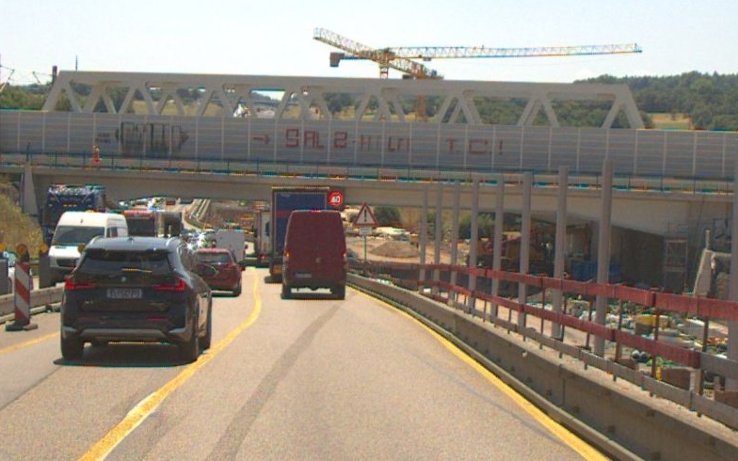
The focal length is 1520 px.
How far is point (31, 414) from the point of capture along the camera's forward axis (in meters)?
13.5

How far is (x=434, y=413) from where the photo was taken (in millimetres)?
14304

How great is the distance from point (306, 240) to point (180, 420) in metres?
33.4

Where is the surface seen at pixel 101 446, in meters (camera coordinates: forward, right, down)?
(11.43, -2.03, 1.56)

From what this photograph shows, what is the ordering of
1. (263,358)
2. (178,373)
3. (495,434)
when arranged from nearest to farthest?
(495,434) < (178,373) < (263,358)

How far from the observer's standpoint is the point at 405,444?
11958mm

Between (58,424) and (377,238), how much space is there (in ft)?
176

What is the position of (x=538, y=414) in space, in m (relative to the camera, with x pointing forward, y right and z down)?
(14.35, 1.59, 1.65)

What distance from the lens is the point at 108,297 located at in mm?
19166

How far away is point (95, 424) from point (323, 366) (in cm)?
698

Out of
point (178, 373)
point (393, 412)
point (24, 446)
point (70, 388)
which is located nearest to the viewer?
point (24, 446)

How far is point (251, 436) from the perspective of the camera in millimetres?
12410

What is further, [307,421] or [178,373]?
[178,373]

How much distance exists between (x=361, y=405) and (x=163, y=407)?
1.97 meters

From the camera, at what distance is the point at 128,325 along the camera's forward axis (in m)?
19.1

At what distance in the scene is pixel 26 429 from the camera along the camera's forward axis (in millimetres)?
12390

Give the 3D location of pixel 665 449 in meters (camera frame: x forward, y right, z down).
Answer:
(10.34, 2.00, 1.41)

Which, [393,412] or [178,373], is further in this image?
[178,373]

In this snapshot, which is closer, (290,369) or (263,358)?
(290,369)

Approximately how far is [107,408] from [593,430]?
4.53m

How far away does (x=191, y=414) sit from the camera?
13.9 meters

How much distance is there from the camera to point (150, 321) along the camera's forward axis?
754 inches

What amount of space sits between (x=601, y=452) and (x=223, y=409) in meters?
4.08
